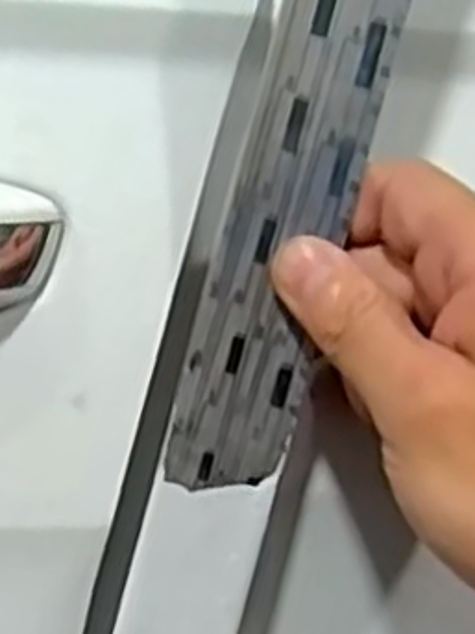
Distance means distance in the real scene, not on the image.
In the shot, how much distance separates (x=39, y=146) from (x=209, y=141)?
1.76 inches

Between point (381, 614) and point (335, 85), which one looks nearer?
point (335, 85)

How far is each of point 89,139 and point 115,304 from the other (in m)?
0.043

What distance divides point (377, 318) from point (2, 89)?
11.2 centimetres

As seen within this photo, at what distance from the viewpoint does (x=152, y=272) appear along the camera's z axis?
0.294m

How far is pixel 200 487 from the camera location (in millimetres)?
298

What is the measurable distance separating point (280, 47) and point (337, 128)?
2.5 cm

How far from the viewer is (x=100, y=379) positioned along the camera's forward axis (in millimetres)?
293

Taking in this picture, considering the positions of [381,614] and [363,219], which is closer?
[363,219]

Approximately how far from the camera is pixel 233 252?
289 millimetres

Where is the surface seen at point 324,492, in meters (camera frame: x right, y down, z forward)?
(0.025, 0.051, 0.331)

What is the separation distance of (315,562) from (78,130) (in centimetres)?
14.3

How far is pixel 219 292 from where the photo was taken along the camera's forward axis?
29.0cm

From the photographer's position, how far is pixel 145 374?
0.294 m

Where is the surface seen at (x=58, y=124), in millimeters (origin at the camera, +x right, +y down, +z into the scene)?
(-47, -50, 291)

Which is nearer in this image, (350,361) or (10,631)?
(350,361)

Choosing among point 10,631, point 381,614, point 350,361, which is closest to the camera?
point 350,361

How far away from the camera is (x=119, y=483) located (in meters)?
0.295

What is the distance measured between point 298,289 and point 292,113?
44 millimetres

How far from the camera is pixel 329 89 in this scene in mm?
287

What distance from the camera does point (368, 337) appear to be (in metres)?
0.269

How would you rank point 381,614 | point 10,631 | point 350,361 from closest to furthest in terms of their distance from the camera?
point 350,361 → point 10,631 → point 381,614

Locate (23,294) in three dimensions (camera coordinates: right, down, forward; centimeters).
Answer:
(-5.5, -0.6, 28.8)
